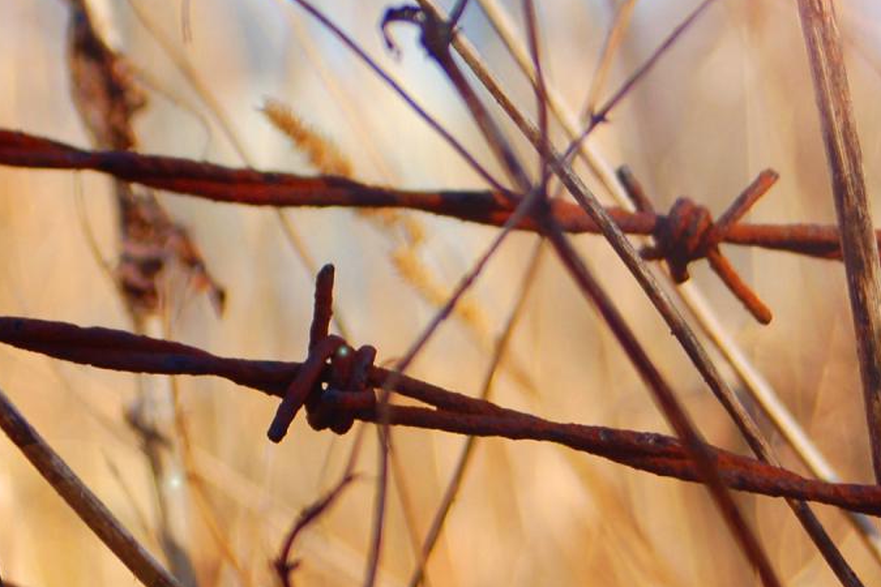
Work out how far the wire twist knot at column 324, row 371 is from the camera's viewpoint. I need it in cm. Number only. 32.4
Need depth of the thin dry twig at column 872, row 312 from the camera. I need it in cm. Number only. 32.4
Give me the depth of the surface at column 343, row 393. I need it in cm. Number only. 32.4
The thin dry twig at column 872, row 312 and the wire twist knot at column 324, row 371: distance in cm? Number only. 10.0
